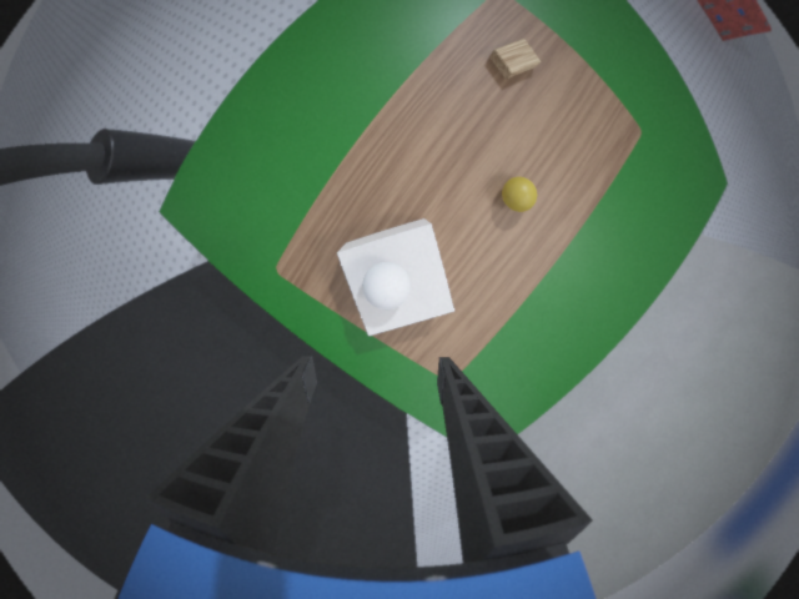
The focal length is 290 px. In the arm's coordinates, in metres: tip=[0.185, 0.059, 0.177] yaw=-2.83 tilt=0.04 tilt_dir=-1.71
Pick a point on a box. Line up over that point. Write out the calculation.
Box: pixel (418, 266)
Where the gripper would land: (382, 286)
Error right in the picture: about 0.033 m
Error up in the picture: about 0.006 m
Picture right, in the arm's axes = (cos(yaw), sin(yaw)) = (cos(-2.83), sin(-2.83)) = (-0.952, -0.307)
Picture up, in the arm's axes = (-sin(yaw), cos(yaw)) = (0.307, -0.952)
Move = error right * picture right + error up * picture up = 0.033 * (-0.952, -0.307) + 0.006 * (0.307, -0.952) = (-0.030, -0.016) m
Target = tip + move = (0.185, 0.059) + (-0.030, -0.016) = (0.155, 0.043) m
Length of the move = sqrt((-0.030)^2 + (-0.016)^2) = 0.034 m
Lined up before moving (within 0.02 m)? 0.034 >= 0.02, so no
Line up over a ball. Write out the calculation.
Ball: pixel (519, 194)
Where the gripper would land: (382, 286)
Error right in the picture: about 0.140 m
Error up in the picture: about 0.080 m
Picture right, in the arm's axes = (cos(yaw), sin(yaw)) = (cos(-2.83), sin(-2.83)) = (-0.952, -0.307)
Picture up, in the arm's axes = (-sin(yaw), cos(yaw)) = (0.307, -0.952)
Move = error right * picture right + error up * picture up = 0.140 * (-0.952, -0.307) + 0.080 * (0.307, -0.952) = (-0.109, -0.119) m
Target = tip + move = (0.185, 0.059) + (-0.109, -0.119) = (0.076, -0.060) m
Length of the move = sqrt((-0.109)^2 + (-0.119)^2) = 0.161 m
Lined up before moving (within 0.02 m)? 0.161 >= 0.02, so no
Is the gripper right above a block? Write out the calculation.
Block: pixel (514, 59)
Where the gripper would land: (382, 286)
Error right in the picture: about 0.145 m
Error up in the picture: about 0.242 m
Picture right, in the arm's axes = (cos(yaw), sin(yaw)) = (cos(-2.83), sin(-2.83)) = (-0.952, -0.307)
Picture up, in the arm's axes = (-sin(yaw), cos(yaw)) = (0.307, -0.952)
Move = error right * picture right + error up * picture up = 0.145 * (-0.952, -0.307) + 0.242 * (0.307, -0.952) = (-0.064, -0.275) m
Target = tip + move = (0.185, 0.059) + (-0.064, -0.275) = (0.121, -0.216) m
Length of the move = sqrt((-0.064)^2 + (-0.275)^2) = 0.282 m
Lined up (within 0.02 m)? 0.282 >= 0.02, so no
